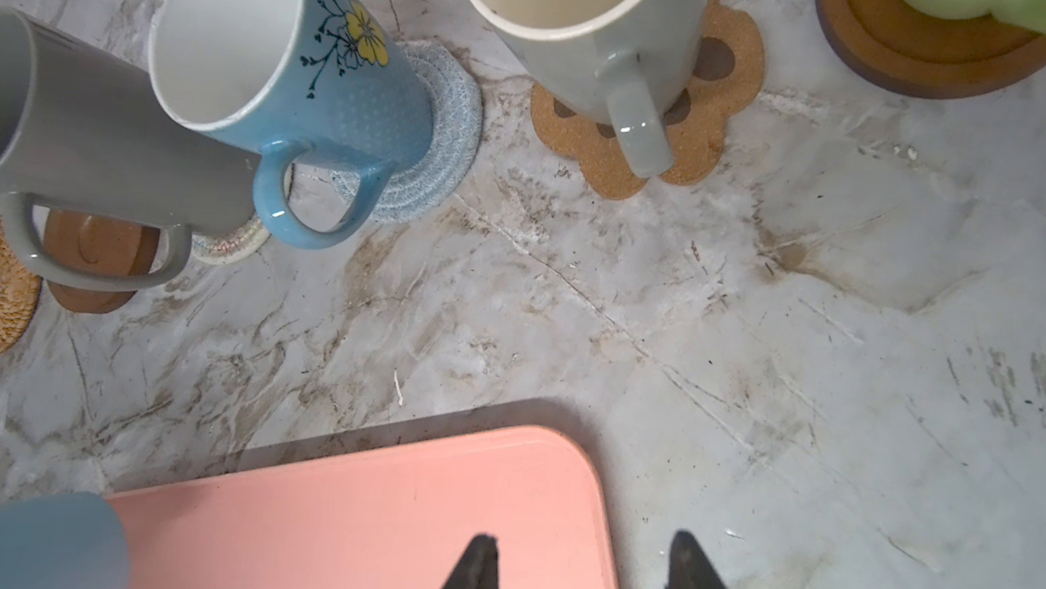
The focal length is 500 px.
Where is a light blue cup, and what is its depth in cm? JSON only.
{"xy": [307, 114], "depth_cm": 19.9}
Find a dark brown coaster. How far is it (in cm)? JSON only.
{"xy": [106, 247], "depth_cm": 36.0}
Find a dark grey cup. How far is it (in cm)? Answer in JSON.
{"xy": [52, 130], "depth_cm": 21.8}
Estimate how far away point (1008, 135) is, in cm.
20.3
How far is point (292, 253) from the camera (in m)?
0.314
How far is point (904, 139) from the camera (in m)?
0.215
